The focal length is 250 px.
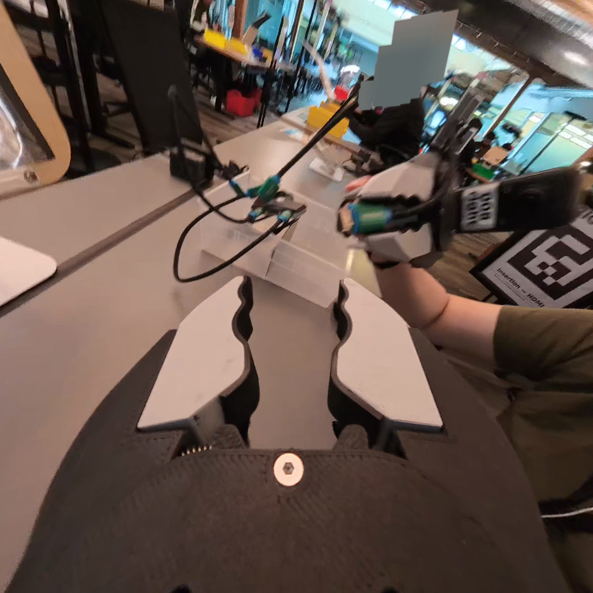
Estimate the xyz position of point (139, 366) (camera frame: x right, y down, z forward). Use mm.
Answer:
(-49, 22, 77)

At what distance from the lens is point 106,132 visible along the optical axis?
6.723 ft

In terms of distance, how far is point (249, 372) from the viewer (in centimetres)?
7.5

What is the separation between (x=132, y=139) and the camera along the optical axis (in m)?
2.23

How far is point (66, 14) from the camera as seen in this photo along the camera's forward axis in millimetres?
1609

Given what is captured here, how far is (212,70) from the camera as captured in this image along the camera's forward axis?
3555mm

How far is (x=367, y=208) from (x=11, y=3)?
8.028ft

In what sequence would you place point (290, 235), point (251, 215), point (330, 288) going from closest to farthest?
point (251, 215) → point (330, 288) → point (290, 235)

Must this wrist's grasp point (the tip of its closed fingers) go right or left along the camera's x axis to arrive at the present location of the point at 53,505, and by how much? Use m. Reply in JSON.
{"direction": "left", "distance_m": 0.047}

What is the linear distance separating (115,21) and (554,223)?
3.317 feet

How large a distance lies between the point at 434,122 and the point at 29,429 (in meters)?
6.05

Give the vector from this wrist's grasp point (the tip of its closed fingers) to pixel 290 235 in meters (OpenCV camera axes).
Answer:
(-0.015, -0.137, 0.453)

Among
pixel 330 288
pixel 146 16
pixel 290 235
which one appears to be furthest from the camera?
pixel 146 16

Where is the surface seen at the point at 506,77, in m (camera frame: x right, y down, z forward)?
(4.176, -4.366, 4.950)

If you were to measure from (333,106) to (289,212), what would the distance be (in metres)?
2.11

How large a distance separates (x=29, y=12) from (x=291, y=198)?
6.949 ft

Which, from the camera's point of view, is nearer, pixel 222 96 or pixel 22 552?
pixel 22 552

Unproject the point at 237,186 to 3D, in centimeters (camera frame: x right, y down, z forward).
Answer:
(-10.0, -18.6, 42.1)

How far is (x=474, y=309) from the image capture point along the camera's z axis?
43.3cm

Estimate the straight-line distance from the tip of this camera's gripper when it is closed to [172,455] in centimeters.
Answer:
10.3

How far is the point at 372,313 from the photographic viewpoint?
0.325 ft

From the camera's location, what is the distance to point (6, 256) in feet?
1.07

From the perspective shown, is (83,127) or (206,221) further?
(83,127)

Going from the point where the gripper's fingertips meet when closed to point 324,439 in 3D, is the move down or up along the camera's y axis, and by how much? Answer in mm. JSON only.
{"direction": "down", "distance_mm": 187}

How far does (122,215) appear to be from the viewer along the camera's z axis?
46.2 centimetres

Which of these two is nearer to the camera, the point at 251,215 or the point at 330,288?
the point at 251,215

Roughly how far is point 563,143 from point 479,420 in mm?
7538
